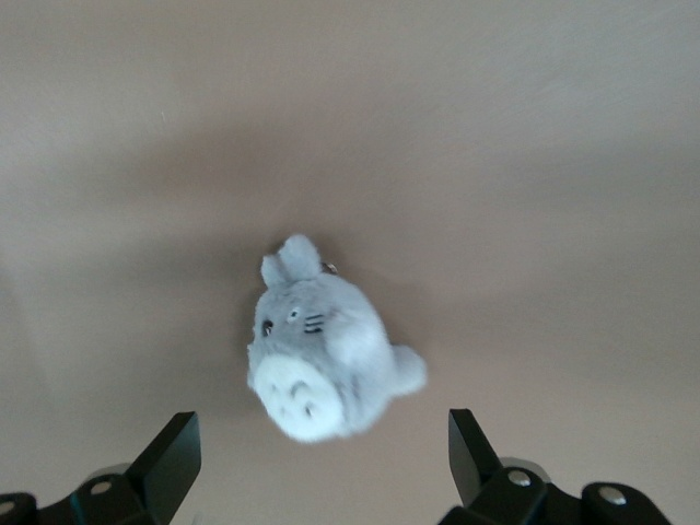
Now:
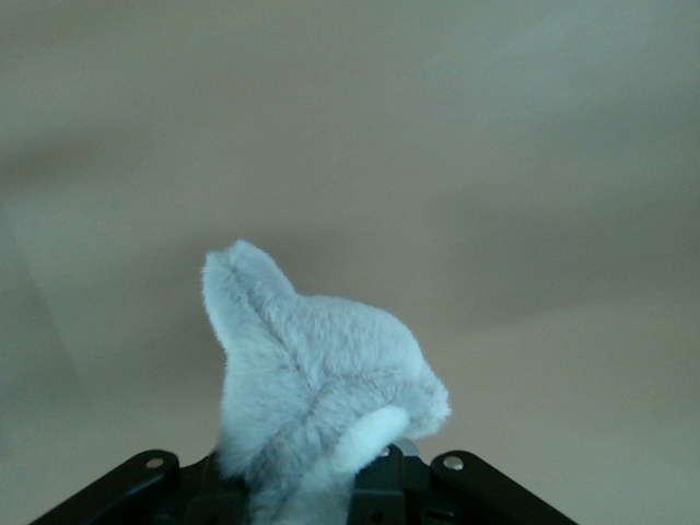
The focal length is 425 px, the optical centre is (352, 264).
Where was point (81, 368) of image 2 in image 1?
[56, 380]
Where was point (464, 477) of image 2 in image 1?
on the gripper
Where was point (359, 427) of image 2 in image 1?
moved
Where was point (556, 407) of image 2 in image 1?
[681, 492]
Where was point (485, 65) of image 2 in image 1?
[659, 21]
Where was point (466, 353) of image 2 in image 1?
[570, 410]
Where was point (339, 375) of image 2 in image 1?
moved
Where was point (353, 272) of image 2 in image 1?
[437, 289]
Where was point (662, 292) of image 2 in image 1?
out of view
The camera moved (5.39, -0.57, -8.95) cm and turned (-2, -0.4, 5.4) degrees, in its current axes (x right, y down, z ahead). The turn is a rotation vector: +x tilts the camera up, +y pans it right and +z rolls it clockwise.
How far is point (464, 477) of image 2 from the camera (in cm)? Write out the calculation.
Match in image 1: it moves with the camera, so can't triangulate
Depth by eye ≈ 10.3 cm
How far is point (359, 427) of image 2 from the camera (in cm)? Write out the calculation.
Match in image 1: it moved, so can't triangulate
Depth by eye ≈ 10.7 cm
